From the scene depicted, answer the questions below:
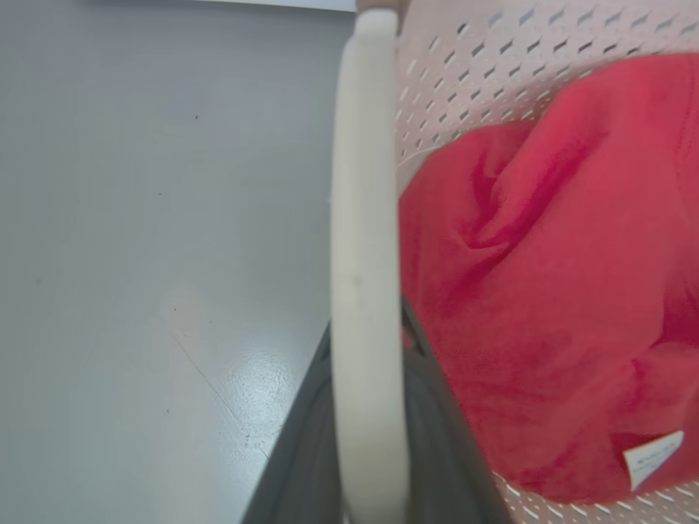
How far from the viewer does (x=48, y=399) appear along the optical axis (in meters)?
0.194

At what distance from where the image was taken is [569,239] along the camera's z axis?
4.56 inches

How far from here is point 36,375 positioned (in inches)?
7.63

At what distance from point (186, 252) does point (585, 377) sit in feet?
0.639

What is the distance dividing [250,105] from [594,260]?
18.6 cm

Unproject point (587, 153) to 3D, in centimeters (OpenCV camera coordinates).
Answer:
(8.7, -3.9, 11.9)

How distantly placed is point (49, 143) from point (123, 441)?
16.6cm

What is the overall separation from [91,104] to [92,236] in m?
0.074

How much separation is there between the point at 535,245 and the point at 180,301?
177 mm

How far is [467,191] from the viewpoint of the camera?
0.447 feet

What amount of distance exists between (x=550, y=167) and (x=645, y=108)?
0.047 metres

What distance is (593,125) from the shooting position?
0.406ft

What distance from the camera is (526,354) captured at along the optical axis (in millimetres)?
125

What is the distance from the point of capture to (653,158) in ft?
0.400

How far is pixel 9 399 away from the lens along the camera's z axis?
19.4cm

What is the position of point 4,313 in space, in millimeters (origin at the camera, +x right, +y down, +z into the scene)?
(-184, 27, 195)

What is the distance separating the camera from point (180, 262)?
19.8 cm

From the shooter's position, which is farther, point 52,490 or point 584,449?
point 52,490

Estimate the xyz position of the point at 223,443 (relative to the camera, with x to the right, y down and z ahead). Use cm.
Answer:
(-6.6, 9.6, 19.3)

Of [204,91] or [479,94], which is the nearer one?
[479,94]

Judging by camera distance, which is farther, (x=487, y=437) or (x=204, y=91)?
(x=204, y=91)
